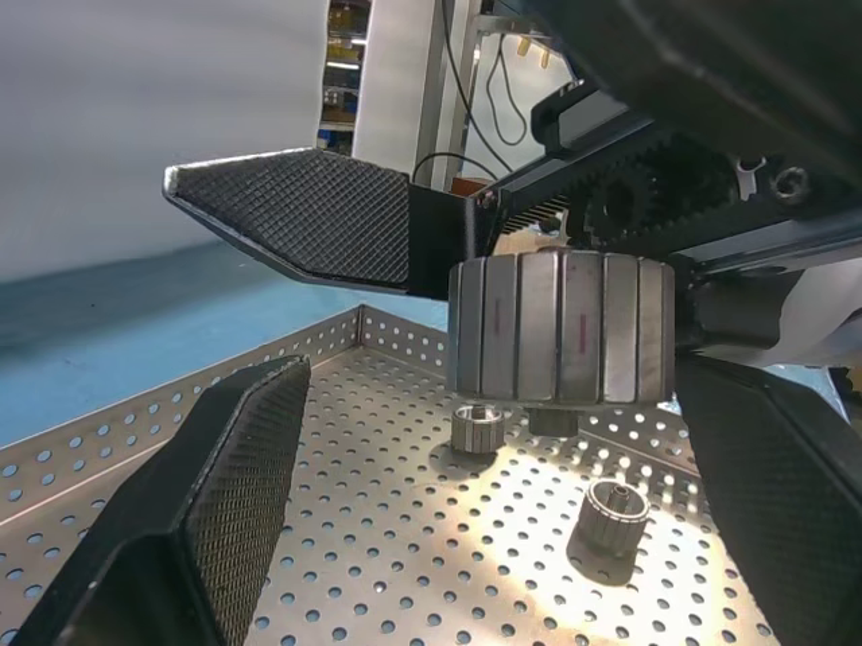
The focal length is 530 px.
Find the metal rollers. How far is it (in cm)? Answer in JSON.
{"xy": [474, 429], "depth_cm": 33.1}
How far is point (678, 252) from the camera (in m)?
0.097
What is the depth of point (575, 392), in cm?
7.9
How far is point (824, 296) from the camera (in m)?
0.107
